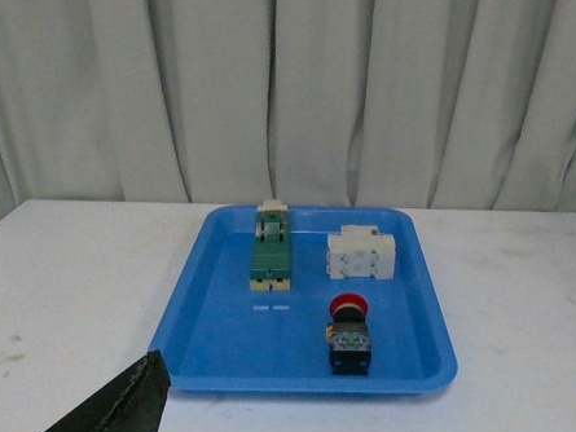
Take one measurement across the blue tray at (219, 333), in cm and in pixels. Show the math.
Physical size ≈ 26.0 cm
Opposite edges: (172, 297), (437, 301)
Size in pixels = sqrt((437 - 172)^2 + (301 - 297)^2) = 265 px
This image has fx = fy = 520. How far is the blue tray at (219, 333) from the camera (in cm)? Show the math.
Depth = focal length * physical size / size in pixels = 520 * 26.0 / 265 = 51.0 cm
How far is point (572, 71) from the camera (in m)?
0.626
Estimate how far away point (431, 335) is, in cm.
47.4
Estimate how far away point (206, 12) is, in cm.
59.0
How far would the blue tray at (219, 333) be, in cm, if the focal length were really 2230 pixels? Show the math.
Depth = focal length * physical size / size in pixels = 2230 * 26.0 / 265 = 218.8 cm
